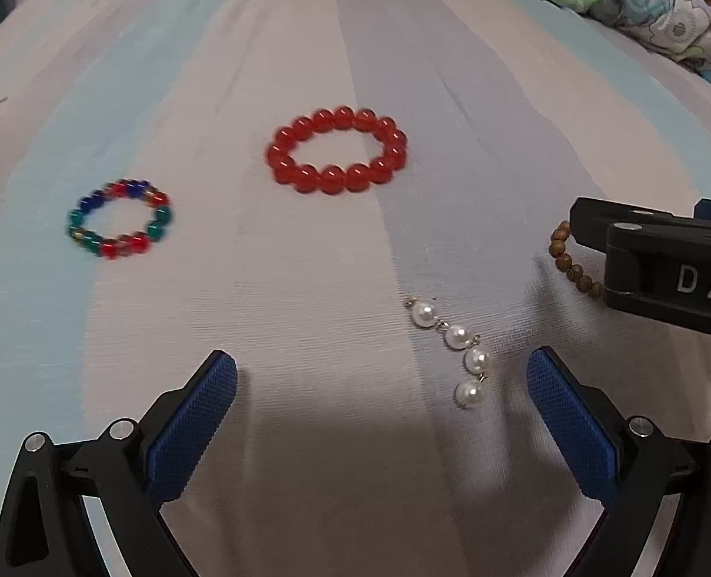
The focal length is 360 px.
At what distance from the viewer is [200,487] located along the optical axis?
4.61 inches

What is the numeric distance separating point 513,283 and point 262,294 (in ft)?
0.380

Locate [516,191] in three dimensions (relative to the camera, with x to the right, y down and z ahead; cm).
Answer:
(9.3, -5.5, 18.9)

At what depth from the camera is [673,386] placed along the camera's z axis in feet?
0.447

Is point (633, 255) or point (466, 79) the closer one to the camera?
point (633, 255)

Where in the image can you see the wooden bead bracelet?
[569,261]

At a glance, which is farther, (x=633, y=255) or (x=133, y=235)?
(x=133, y=235)

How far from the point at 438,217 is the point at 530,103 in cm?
16.0

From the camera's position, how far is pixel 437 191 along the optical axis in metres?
0.186

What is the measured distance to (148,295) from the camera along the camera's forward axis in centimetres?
15.1

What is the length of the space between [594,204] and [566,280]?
0.199 ft

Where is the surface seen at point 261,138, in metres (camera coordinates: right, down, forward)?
(-0.058, -0.090, 0.202)

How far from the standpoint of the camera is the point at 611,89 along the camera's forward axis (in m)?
0.274

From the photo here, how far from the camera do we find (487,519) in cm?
11.5

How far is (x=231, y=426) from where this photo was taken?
0.129 metres

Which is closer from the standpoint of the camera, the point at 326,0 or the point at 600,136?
the point at 600,136

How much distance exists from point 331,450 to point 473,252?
11.1cm

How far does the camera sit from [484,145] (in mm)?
207
